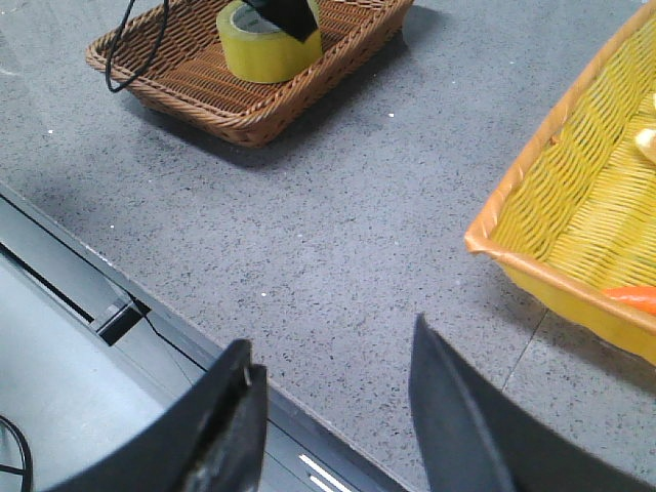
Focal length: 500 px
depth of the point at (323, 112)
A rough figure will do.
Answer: The point at (323, 112) sits about 52 cm away.
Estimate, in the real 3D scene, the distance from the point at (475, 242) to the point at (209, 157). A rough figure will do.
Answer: Somewhere around 30 cm.
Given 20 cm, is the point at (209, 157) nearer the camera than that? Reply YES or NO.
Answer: NO
